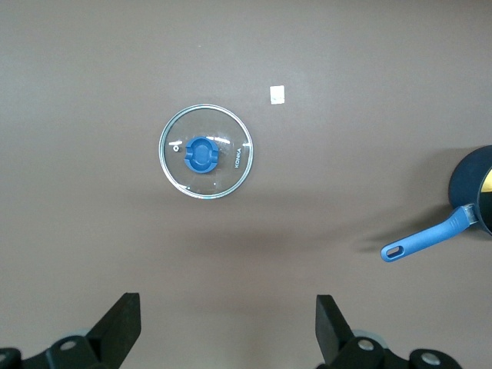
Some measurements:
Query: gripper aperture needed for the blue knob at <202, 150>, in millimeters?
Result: 53
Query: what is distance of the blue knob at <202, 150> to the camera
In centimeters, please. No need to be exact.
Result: 50
